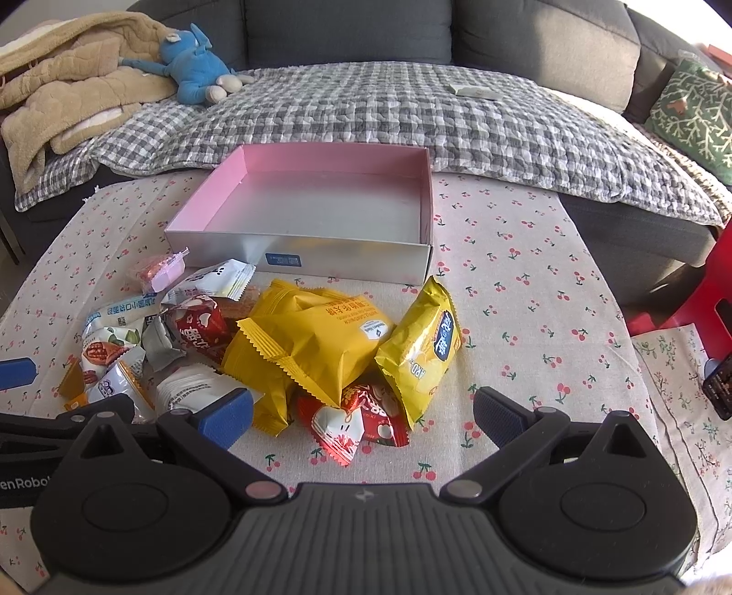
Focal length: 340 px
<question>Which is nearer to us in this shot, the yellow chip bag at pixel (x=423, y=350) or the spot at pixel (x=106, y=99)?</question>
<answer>the yellow chip bag at pixel (x=423, y=350)</answer>
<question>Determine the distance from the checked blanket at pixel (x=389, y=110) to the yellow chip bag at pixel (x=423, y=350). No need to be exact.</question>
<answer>about 0.38 meters</answer>
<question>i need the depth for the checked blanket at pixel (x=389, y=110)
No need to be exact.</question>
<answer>about 0.42 meters</answer>
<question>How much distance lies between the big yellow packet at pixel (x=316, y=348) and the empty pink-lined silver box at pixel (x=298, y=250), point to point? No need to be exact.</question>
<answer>about 0.13 meters</answer>
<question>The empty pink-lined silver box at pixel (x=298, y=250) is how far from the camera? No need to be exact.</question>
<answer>about 0.28 meters</answer>
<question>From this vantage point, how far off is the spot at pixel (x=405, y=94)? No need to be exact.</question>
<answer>about 0.45 meters</answer>
